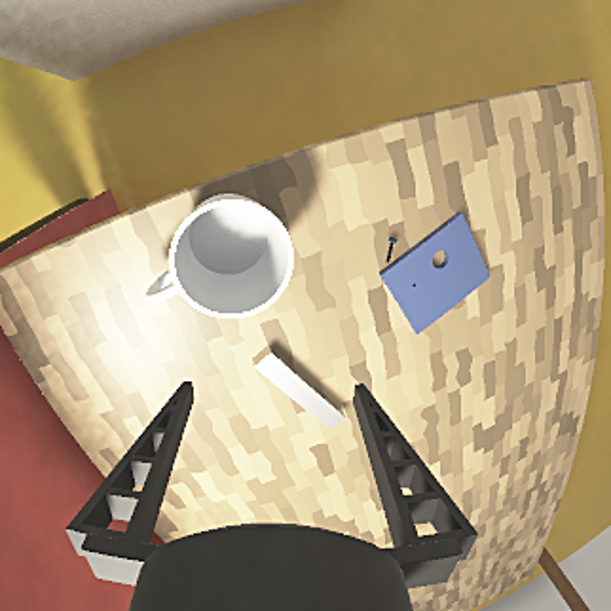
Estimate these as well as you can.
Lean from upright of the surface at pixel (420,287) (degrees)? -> 90°
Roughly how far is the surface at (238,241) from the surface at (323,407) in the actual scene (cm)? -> 22cm
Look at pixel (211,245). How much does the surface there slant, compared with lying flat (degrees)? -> 0°
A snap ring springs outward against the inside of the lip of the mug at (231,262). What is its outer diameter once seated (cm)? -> 9cm
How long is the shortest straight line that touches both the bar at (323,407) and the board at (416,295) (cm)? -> 13cm
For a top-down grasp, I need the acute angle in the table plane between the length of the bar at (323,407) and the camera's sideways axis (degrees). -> 50°
